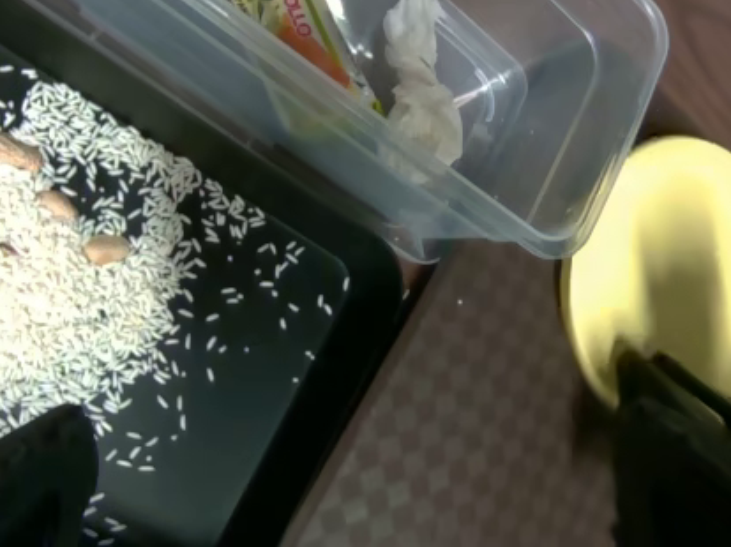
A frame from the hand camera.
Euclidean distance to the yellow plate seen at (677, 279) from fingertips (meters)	0.366
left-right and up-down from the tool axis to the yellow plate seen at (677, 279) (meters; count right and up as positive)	[0.221, -0.127]
